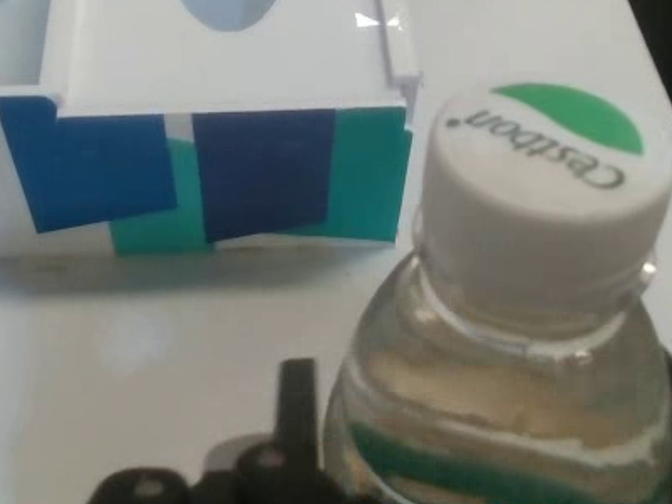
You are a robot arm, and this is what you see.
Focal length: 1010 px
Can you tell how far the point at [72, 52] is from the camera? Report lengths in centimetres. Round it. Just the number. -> 30
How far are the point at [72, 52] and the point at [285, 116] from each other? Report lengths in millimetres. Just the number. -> 67
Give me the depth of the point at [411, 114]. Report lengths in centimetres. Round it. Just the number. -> 30
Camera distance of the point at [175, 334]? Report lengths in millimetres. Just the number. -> 329
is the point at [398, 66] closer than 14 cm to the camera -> Nope.
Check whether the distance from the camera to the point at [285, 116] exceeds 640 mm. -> Nope.
